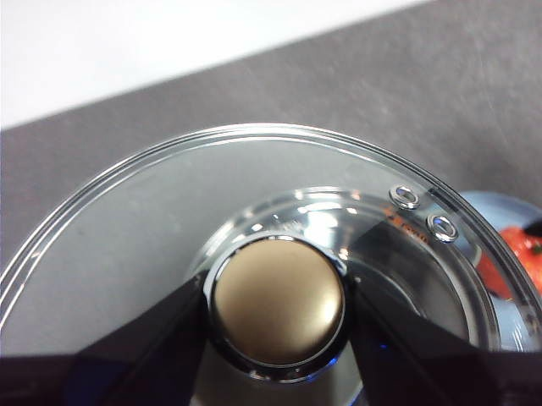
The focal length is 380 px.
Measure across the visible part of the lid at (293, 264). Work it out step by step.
Real size: about 21.4 cm
Opposite edges: (9, 264), (519, 264)
Size in pixels = 519 - 9 = 510 px
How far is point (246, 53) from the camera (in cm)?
80.2
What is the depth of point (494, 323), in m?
0.16
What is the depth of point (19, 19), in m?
0.57
